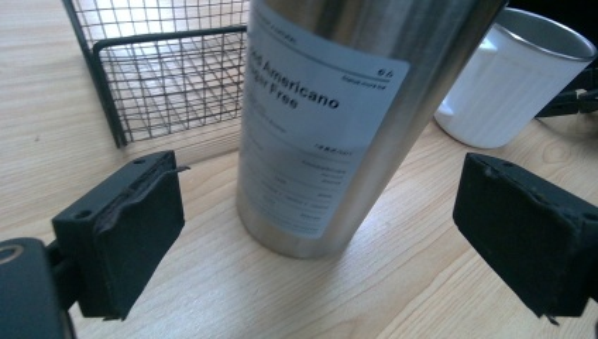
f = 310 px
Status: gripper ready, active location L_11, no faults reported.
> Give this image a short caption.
Labelled metal tumbler between gripper fingers
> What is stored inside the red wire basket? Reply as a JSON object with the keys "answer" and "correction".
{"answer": null, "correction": "The wire basket is black, not red, and nothing can be seen inside it."}
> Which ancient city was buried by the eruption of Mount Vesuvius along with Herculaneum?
Pompeii
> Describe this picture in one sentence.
A metal tumbler with a printed label stands between two dark gripper fingers on a wooden surface, with a wire basket and a white mug behind it.
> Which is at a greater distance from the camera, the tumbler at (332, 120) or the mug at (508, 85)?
Comparing how far the tumbler at (332, 120) and the mug at (508, 85) are from the camera, the farther is the mug.
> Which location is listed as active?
L_11
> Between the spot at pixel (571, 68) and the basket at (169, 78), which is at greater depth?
In this photo, of the spot at pixel (571, 68) and the basket at (169, 78), the more distant one is the basket at (169, 78).
